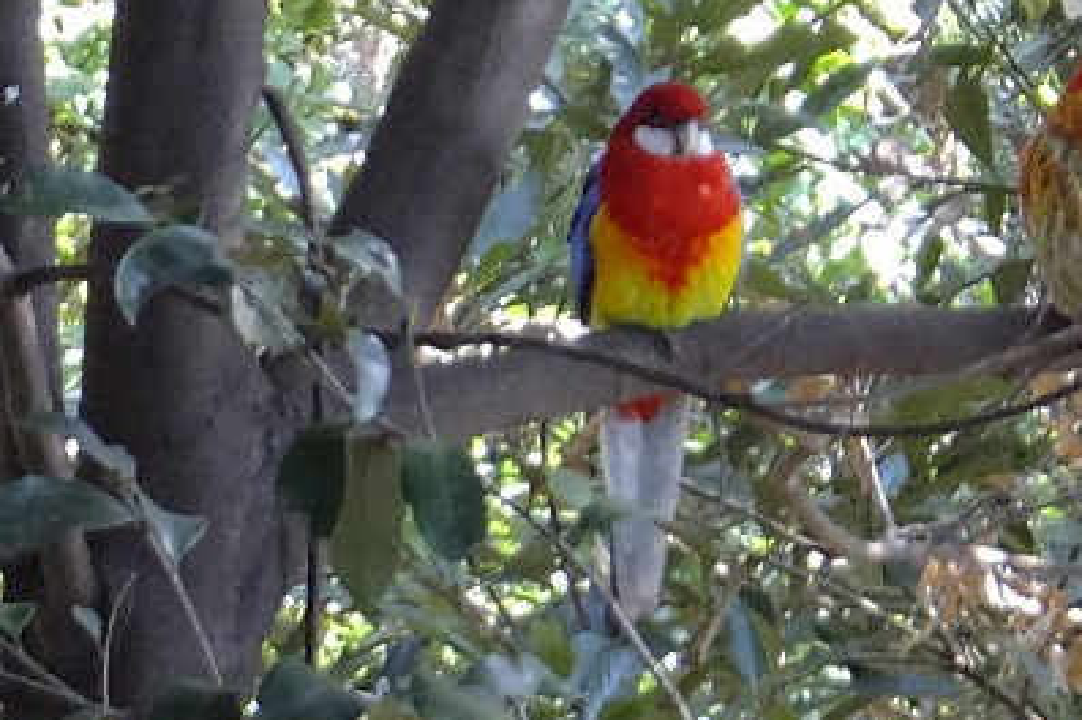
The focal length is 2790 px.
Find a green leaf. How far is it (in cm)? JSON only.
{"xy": [369, 519], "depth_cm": 126.4}
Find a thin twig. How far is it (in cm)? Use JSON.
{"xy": [292, 154], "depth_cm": 149.0}
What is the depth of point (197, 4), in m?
1.406
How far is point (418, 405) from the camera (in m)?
1.433
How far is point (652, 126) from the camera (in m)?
1.953
